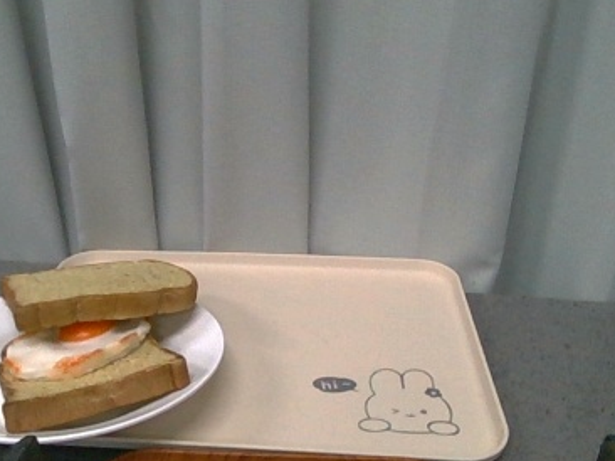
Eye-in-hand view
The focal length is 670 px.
[INFO] gripper opening for the line-drawn rabbit: 58 mm
[INFO] sensor-to-line-drawn rabbit distance: 483 mm
[INFO] distance between the beige rabbit-print tray located at (353, 354) and the line-drawn rabbit located at (405, 402): 68 mm
[INFO] depth reading for the beige rabbit-print tray: 535 mm
